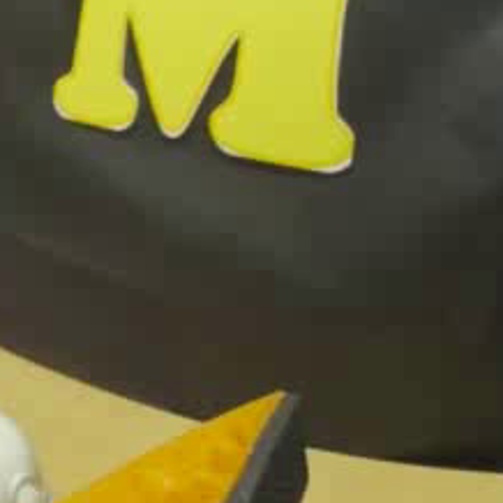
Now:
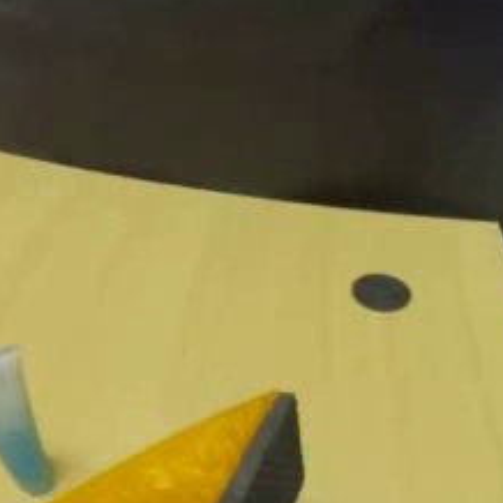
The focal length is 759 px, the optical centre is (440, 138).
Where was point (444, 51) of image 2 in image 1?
out of view
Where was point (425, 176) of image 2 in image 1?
out of view
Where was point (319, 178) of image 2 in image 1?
[438, 446]
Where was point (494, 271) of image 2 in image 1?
out of view
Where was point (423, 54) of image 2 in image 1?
out of view
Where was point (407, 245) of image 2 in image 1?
out of view
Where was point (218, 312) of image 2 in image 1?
out of view
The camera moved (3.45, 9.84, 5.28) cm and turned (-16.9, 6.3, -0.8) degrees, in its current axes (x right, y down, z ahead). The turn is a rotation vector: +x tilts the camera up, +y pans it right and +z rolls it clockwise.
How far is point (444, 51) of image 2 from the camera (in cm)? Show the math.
Match in image 1: out of view, so can't triangulate
Depth: about 76.2 cm
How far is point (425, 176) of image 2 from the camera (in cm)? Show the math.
Match in image 1: out of view, so can't triangulate
Depth: about 83.6 cm
